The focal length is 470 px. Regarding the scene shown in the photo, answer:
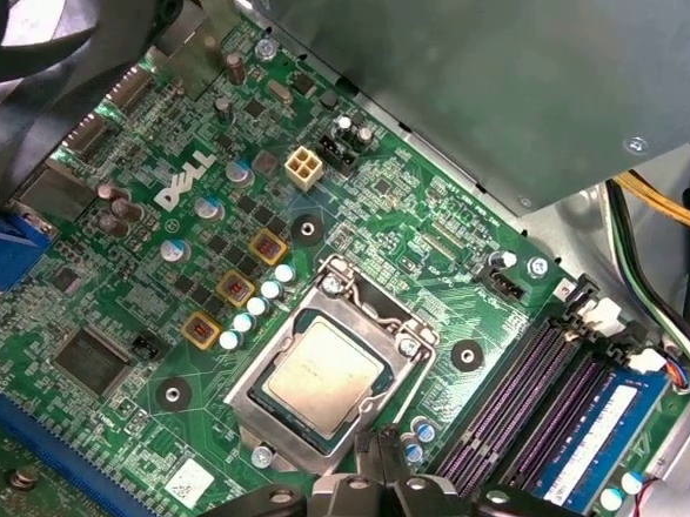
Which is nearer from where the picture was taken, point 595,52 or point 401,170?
point 595,52

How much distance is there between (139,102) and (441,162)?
4.59 inches

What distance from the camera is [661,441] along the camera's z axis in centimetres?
17.3

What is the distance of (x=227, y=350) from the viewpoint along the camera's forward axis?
0.543 feet

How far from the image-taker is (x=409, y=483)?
0.113 m

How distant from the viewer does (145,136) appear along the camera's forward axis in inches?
6.82

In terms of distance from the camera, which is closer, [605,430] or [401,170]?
[605,430]

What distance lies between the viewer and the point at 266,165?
168 mm

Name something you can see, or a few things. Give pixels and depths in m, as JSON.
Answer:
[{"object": "cpu", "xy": [320, 370], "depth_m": 0.162}, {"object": "blue-labelled memory stick", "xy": [595, 432], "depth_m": 0.152}, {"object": "motherboard", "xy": [132, 335], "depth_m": 0.163}]

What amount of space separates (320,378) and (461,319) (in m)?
0.057

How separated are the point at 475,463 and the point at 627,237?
0.325 feet

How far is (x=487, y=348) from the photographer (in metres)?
0.172

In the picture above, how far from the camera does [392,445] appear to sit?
0.137 m

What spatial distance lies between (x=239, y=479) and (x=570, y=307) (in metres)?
0.133

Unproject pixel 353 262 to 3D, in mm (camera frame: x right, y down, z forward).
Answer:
(3, 2, 172)

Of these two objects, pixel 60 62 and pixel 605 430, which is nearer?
pixel 60 62

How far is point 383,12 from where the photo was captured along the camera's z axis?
13.8cm

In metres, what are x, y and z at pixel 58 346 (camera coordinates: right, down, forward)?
(-0.100, 0.031, 0.162)
